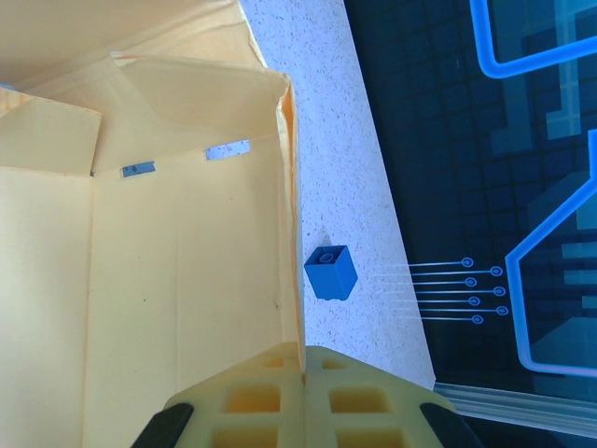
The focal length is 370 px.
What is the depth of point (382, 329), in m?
0.476
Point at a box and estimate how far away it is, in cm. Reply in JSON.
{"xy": [150, 277], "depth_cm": 14.6}
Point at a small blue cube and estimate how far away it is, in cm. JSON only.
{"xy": [328, 266], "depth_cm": 31.7}
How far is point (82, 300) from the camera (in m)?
0.158
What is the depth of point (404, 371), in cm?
53.3
